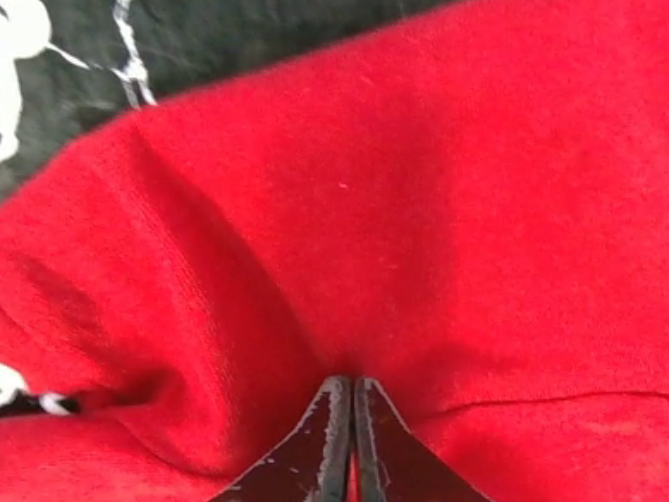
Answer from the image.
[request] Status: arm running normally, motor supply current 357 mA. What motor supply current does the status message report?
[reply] The reported motor supply current is 357 mA.
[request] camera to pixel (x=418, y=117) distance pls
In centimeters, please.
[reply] 12.6 cm
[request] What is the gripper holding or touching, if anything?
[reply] The gripper's tips are at the red fabric, but it's not clear whether they are gripping it.
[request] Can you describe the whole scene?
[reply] A wrinkled red cloth fills most of the view, with folds on the left and a crease or edge running across the lower right. Part of a dark surface with white shapes and lines shows at the upper left, and a bit more dark and white shows at the left edge. The tips of a gripper point up from the bottom of the picture.
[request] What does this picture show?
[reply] It shows a close view of a piece of bright red fabric on a dark surface with white markings, with a gripper's jaws at the bottom edge.
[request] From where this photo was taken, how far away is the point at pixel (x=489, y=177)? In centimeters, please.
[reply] 12.9 cm
